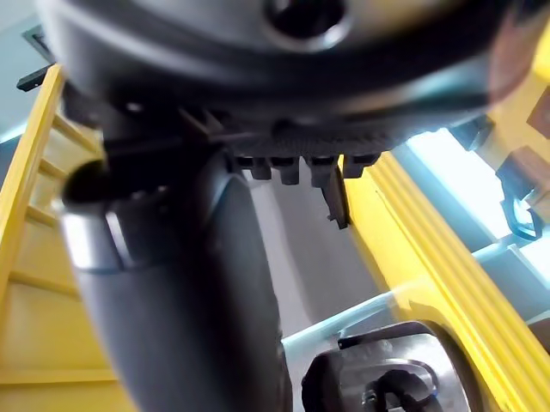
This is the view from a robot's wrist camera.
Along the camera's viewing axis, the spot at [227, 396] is 60 millimetres out.
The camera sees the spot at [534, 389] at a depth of 203 millimetres.
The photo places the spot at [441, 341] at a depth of 277 millimetres.
